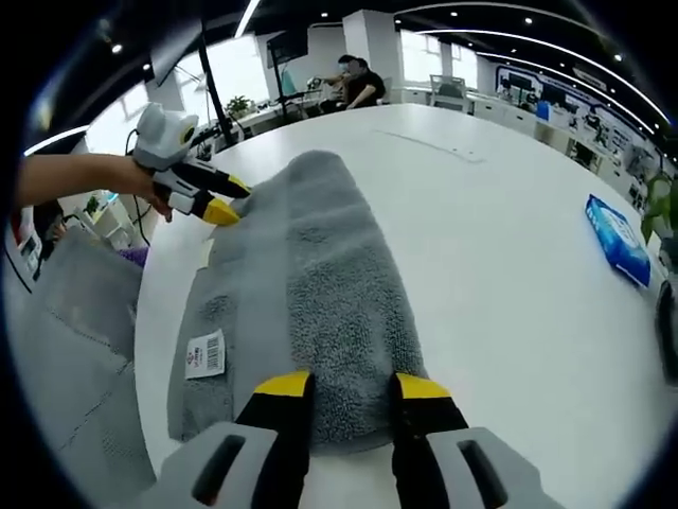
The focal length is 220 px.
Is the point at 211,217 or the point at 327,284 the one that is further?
the point at 211,217

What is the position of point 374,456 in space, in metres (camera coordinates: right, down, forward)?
(0.015, 0.103, 0.091)

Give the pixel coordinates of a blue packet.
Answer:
(618, 239)

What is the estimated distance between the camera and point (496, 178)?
0.886 ft

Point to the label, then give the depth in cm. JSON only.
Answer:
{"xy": [204, 353], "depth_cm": 12.9}

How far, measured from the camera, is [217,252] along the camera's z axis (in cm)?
21.3

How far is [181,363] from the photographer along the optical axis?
5.09 inches

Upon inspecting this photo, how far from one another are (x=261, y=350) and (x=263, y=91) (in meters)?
4.29

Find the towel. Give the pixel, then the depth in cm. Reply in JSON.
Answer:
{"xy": [307, 276], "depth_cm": 15.2}

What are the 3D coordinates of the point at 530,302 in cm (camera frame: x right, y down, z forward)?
(14.9, 2.7, 13.7)

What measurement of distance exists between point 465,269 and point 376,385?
0.12 meters

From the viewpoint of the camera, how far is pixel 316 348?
11.7cm

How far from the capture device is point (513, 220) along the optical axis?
204mm

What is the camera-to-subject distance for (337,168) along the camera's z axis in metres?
0.24

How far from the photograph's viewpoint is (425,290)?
0.533ft

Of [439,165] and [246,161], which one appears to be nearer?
[439,165]

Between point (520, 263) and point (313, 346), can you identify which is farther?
point (520, 263)

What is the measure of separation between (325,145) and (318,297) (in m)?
0.41

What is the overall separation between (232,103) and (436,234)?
10.734ft

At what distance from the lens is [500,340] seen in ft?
0.41
